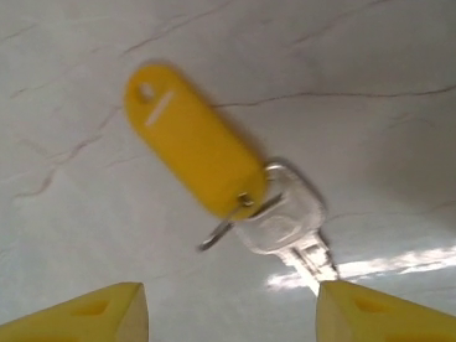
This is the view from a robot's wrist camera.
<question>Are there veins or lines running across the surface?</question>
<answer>Yes, thin brownish ones.</answer>
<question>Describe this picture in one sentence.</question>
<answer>A silver key with a yellow plastic tag lies on a pale grey, veined surface, with two yellow gripper fingers at the bottom edge.</answer>
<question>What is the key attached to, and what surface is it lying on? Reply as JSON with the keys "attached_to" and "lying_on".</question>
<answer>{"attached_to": "yellow key tag", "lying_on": "pale grey marble-look surface"}</answer>
<question>Do you know how far the fingertips are from the small key seen at column 285, row 218?</question>
<answer>3.5 cm</answer>
